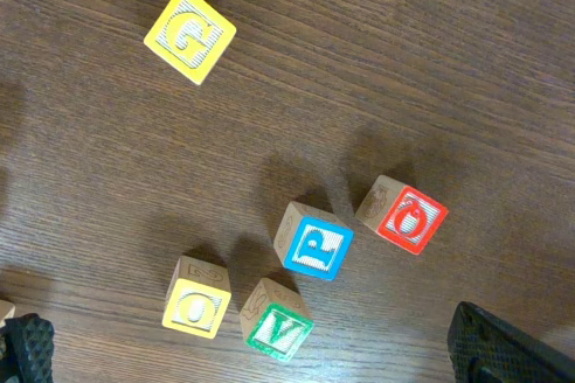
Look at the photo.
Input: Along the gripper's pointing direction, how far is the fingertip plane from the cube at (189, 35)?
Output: ~11.2 cm.
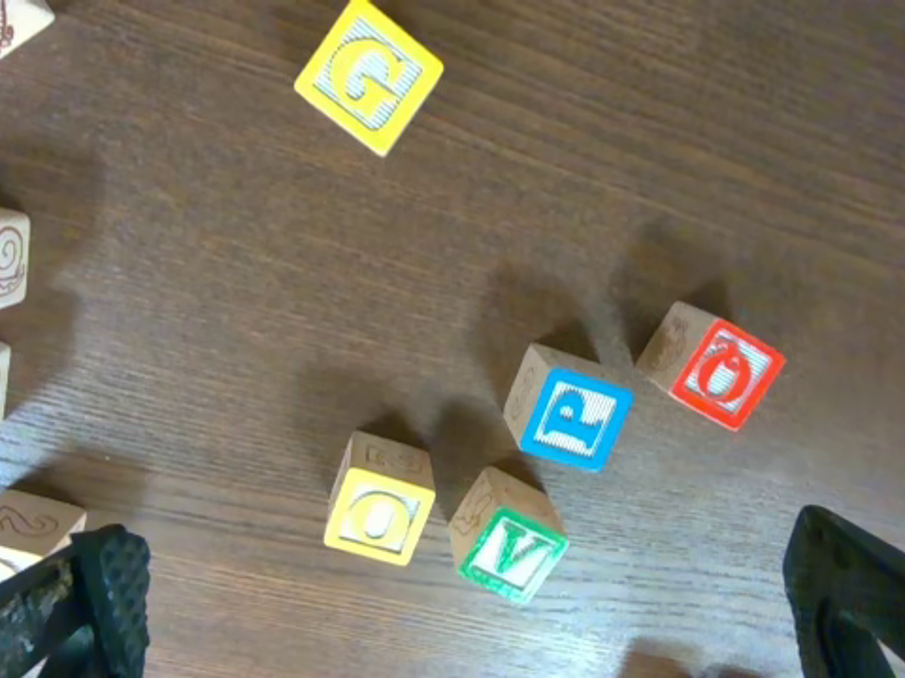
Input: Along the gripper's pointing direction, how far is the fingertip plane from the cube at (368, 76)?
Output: ~11.2 cm.
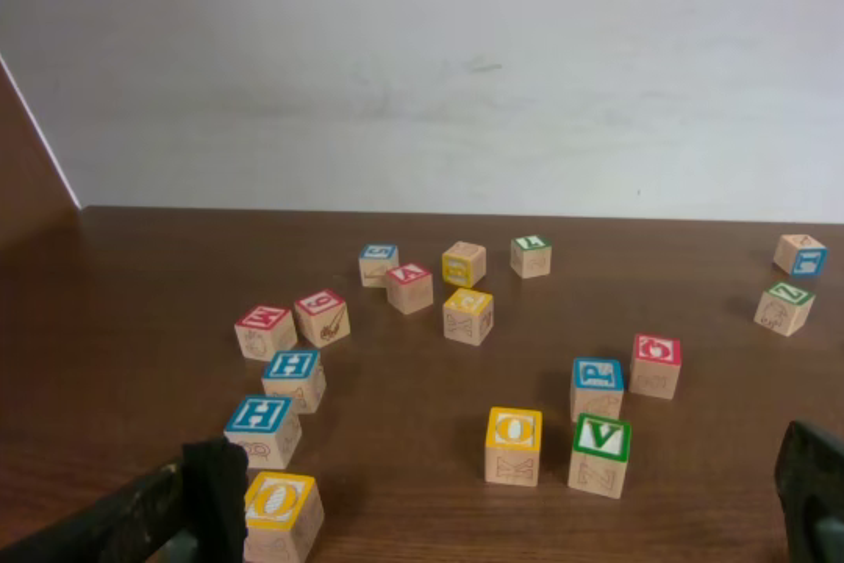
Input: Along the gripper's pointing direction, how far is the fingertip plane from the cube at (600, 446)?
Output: ~13.8 cm.
